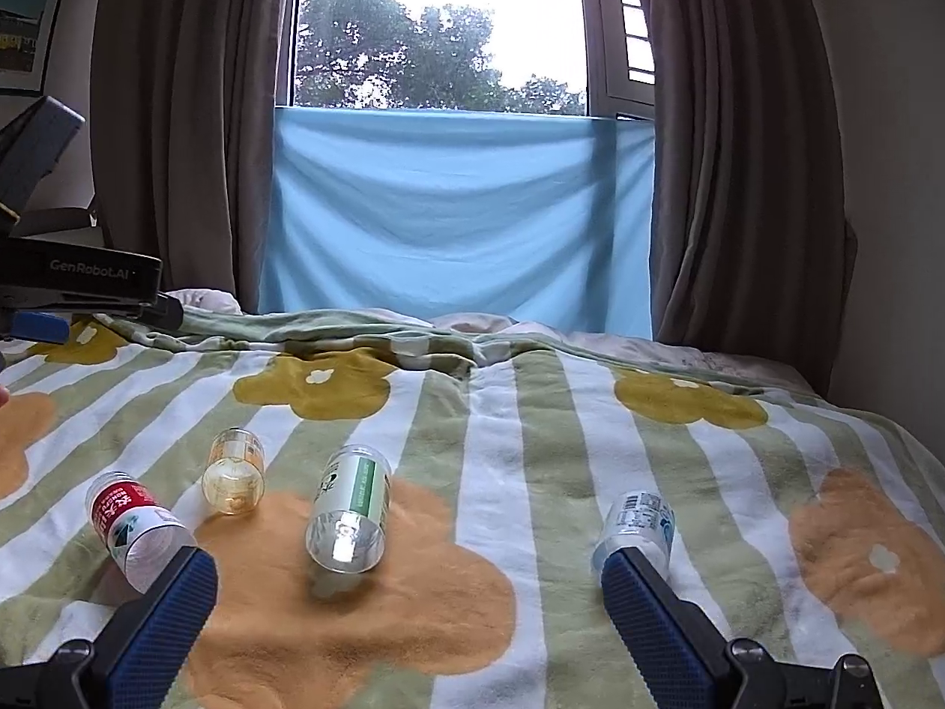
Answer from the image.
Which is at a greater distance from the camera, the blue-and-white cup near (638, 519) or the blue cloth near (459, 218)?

The blue cloth

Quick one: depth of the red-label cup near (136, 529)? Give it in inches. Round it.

11 in

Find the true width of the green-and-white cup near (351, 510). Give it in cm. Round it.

6 cm

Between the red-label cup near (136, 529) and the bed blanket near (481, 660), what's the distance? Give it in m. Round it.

0.25 m

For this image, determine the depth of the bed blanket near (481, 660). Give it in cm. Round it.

26 cm

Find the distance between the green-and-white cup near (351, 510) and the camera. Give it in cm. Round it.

34 cm

